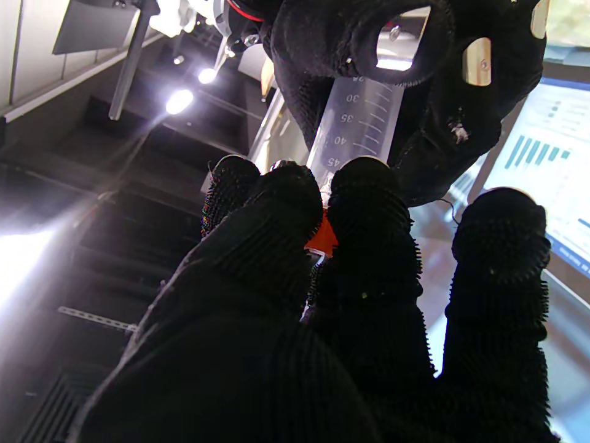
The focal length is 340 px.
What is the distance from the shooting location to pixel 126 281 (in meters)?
3.397

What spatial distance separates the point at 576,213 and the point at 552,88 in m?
0.296

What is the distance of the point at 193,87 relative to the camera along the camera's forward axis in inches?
185.42

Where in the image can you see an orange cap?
(324, 237)

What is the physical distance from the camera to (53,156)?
387.1 centimetres

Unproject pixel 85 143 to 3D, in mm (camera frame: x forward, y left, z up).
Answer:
(4450, 2684, 1005)

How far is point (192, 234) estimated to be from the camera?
4311 mm

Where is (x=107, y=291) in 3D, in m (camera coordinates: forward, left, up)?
(3.162, 1.708, -0.636)

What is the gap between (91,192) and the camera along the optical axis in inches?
152.51

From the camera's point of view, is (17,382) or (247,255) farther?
(17,382)

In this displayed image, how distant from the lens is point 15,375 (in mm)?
2079

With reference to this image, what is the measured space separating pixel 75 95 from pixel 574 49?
5048 millimetres

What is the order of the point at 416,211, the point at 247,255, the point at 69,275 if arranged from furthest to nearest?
the point at 69,275 > the point at 416,211 > the point at 247,255

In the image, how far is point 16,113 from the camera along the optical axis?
128.58 inches

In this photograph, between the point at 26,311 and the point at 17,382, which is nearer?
the point at 17,382

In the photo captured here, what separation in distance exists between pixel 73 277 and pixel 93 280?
0.528ft

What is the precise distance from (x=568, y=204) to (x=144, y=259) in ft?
12.733

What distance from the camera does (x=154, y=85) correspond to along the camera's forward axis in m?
4.695
